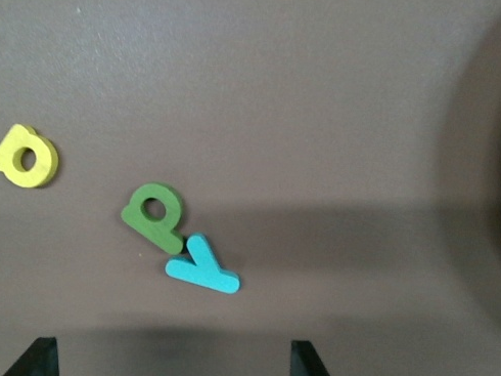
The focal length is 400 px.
For alignment with the green letter at (152, 211), would you move the gripper left or right? Answer: My answer: left.
Along the approach axis only, how far from the fingertips to the green letter at (152, 211)? Answer: 1.2 in from the fingertips.
